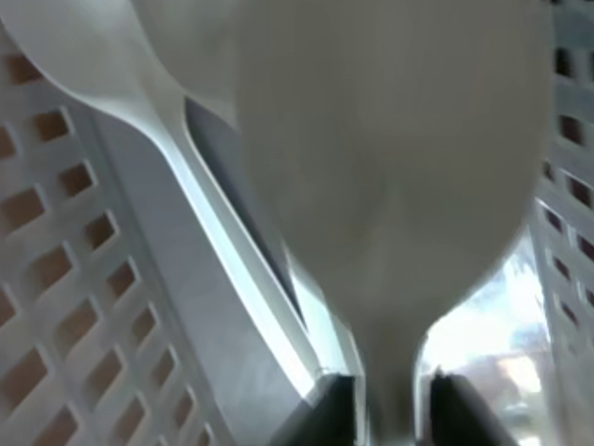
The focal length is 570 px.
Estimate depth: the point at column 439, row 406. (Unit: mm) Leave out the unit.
78
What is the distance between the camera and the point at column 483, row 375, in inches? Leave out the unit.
6.5
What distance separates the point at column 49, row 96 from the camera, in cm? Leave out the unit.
14.0
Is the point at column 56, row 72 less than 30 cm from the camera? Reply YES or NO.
YES
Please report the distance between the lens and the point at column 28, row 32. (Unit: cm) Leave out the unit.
13.5
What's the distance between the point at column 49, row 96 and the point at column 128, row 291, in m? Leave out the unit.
0.050
